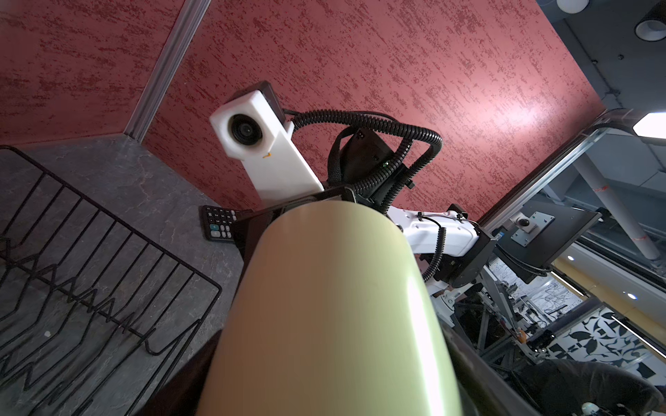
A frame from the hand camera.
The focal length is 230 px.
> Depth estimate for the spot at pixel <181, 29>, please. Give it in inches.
23.4
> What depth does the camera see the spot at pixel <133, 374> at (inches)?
12.8
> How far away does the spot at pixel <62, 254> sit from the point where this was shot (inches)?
14.4
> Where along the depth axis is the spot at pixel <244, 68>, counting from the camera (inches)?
25.5
